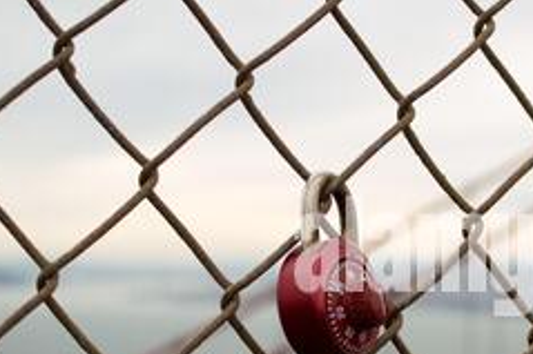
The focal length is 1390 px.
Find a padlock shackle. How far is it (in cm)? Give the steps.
Position in the image: (315, 210)
Edge pixels: (320, 172), (344, 237)
Size in the image = sqrt((344 - 320)^2 + (237 - 172)^2) = 69 px
Real size: about 2.5 cm
Depth = focal length * real size / size in the image = 1390 * 2.5 / 69 = 50.4 cm
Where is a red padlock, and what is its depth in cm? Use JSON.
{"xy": [328, 286], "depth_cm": 49.3}
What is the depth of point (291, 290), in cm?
49.1
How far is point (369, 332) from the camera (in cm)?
51.2
